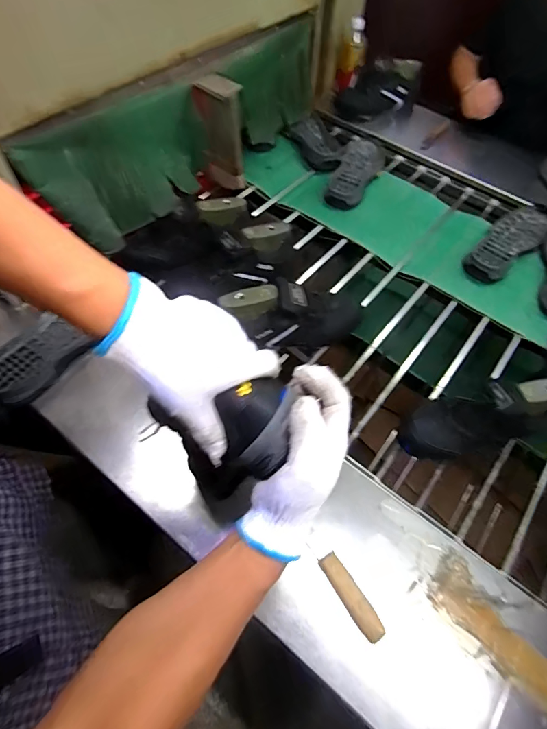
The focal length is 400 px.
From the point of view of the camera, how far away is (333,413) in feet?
1.220

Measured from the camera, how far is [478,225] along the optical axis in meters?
0.969

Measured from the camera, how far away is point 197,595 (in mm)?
354

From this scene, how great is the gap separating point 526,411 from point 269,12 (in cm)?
99.5

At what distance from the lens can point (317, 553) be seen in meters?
0.569

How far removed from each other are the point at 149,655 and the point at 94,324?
0.876 ft

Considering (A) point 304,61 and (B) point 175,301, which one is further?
(A) point 304,61

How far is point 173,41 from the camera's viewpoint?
750mm

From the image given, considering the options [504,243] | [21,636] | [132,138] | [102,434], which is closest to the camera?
[21,636]

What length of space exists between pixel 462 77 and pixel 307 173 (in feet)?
1.950

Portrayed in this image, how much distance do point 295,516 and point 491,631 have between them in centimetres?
36.3

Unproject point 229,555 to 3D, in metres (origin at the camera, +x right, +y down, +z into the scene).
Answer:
(-0.038, 0.170, 0.367)

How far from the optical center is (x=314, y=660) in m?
0.483

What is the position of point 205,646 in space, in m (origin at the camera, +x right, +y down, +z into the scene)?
(-0.053, 0.222, 0.328)

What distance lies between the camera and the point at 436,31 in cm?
108.5

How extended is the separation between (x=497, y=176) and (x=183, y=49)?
31.97 inches

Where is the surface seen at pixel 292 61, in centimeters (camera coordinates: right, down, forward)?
(5.1, -78.5, 101.5)

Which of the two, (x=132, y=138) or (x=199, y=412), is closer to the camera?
(x=199, y=412)

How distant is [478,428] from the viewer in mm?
603

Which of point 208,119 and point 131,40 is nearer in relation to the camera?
point 131,40

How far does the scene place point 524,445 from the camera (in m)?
0.969

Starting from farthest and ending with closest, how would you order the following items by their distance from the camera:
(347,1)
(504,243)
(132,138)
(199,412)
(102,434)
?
(347,1) → (504,243) → (132,138) → (102,434) → (199,412)

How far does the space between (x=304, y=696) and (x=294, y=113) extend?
153.4 centimetres
